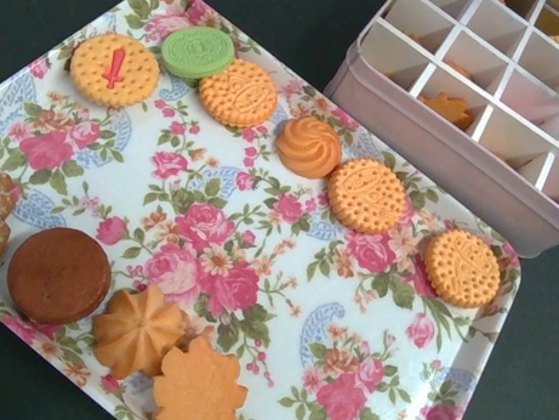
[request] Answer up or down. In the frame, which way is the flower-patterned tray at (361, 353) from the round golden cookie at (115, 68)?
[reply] down
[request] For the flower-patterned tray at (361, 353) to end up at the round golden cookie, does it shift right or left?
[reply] left
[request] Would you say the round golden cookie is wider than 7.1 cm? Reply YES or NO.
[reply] NO
